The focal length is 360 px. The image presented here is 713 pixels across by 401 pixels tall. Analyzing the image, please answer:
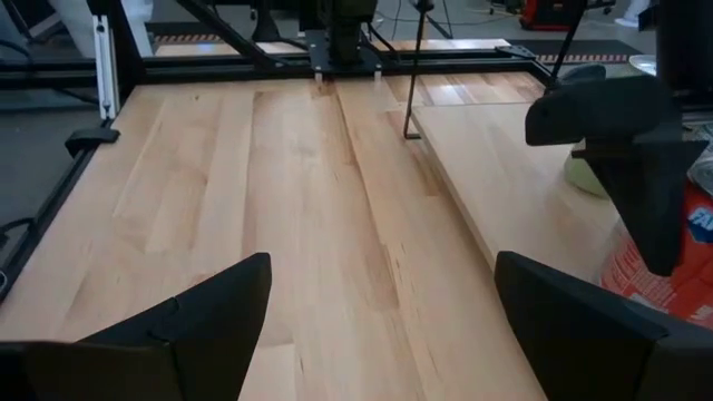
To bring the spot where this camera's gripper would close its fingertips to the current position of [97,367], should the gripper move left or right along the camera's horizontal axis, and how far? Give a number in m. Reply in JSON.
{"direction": "left", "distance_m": 0.043}

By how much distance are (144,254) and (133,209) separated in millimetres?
71

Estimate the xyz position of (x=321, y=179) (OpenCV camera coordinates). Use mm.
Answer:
(-40, -28, 439)

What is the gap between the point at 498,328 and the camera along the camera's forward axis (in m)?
0.303

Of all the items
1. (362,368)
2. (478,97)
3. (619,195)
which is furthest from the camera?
(478,97)

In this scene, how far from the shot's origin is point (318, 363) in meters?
0.275

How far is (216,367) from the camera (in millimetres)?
74

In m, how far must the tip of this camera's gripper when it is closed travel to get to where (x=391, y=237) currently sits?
0.266

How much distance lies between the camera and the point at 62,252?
341mm

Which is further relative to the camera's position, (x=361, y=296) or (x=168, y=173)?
(x=168, y=173)

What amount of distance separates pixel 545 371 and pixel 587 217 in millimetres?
314

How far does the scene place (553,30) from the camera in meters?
3.534

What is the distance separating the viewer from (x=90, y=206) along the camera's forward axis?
38.8 cm

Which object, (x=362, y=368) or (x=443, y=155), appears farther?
(x=443, y=155)

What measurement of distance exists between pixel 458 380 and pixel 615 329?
0.775 feet

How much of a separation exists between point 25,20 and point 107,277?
3391 millimetres

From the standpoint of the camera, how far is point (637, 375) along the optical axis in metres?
0.059

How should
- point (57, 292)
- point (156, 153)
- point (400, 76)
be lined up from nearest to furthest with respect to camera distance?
point (57, 292), point (156, 153), point (400, 76)

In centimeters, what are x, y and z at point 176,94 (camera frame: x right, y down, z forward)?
(-29.1, -17.8, 58.5)

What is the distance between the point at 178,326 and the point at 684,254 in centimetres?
23.6

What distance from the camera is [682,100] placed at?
18.2cm

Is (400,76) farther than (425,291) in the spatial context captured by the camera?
Yes

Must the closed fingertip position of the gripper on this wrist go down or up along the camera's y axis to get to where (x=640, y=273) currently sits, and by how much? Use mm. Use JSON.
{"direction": "down", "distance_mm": 22}

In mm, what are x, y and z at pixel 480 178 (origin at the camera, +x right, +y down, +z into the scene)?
(133, -26, 380)

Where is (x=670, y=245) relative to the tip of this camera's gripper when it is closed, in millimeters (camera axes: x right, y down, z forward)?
(148, 3, 71)

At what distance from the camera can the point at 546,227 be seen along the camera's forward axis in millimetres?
329

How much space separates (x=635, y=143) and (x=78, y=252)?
1.443 ft
